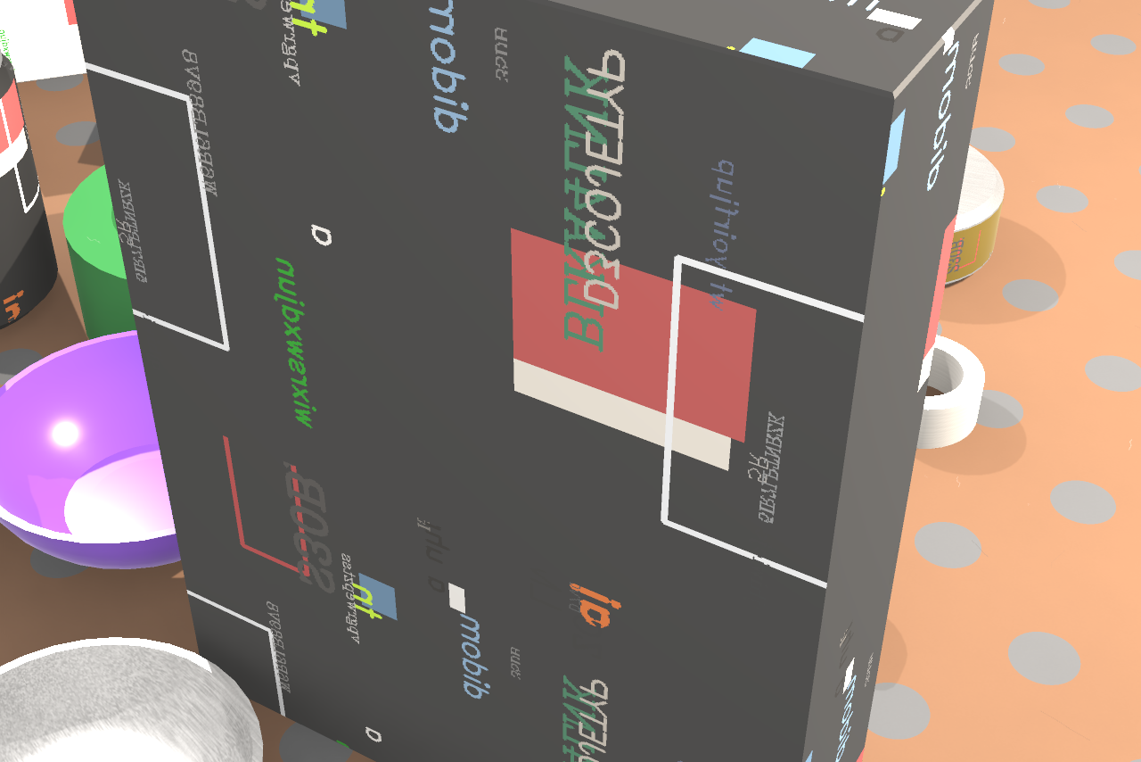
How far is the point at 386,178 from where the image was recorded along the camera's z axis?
37.9 centimetres

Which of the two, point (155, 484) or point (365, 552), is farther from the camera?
point (155, 484)

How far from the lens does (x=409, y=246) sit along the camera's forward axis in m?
0.387

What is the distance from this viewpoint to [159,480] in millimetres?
617

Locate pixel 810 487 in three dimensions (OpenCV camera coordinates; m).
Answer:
(0.052, 0.023, 0.364)

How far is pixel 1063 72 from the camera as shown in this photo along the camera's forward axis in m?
0.869

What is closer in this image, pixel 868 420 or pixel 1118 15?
pixel 868 420

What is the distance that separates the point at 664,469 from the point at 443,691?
0.131 m

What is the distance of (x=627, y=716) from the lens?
442mm

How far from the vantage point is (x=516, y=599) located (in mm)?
439

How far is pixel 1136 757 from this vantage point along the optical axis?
1.723 ft

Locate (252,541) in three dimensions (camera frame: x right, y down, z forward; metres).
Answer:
(-0.092, 0.046, 0.489)

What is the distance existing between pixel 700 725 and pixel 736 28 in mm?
188

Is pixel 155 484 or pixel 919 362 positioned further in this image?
pixel 155 484

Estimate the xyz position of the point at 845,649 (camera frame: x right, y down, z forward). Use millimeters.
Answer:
(68, 66, 418)

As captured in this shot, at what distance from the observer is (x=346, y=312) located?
0.411 m

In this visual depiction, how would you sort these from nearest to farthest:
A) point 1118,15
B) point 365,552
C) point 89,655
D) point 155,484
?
point 365,552, point 89,655, point 155,484, point 1118,15

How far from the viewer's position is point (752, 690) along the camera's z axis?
0.411m

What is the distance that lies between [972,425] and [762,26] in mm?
352

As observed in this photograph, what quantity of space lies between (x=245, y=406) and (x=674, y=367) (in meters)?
0.141

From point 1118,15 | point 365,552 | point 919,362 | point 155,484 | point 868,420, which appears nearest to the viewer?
point 868,420

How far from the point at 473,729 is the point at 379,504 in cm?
7.9

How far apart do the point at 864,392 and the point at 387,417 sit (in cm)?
13.0
